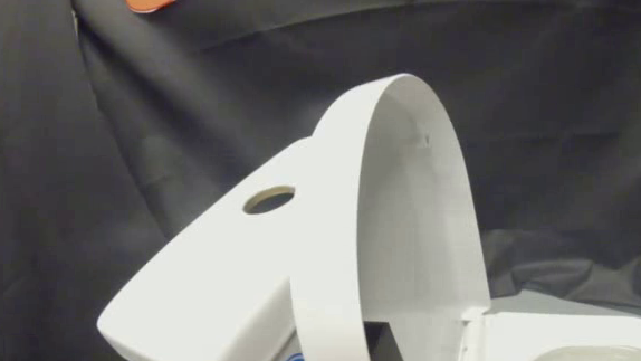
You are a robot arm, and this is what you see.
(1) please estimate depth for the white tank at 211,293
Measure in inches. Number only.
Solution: 7.9
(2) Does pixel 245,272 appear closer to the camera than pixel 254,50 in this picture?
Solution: yes
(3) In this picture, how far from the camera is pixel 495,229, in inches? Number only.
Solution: 37.6
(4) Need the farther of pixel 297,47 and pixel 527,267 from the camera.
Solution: pixel 527,267
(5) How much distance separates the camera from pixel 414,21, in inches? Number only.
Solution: 28.2
